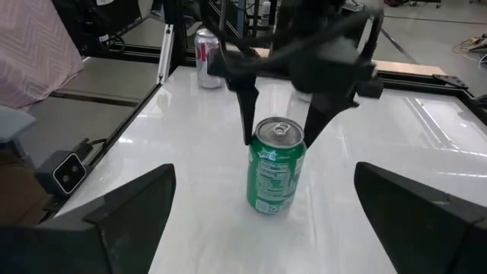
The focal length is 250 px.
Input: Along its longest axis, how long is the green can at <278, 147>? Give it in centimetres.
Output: 12.6 centimetres
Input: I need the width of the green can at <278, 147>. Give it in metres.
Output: 0.060 metres
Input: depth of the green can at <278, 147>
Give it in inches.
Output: 10.3 inches
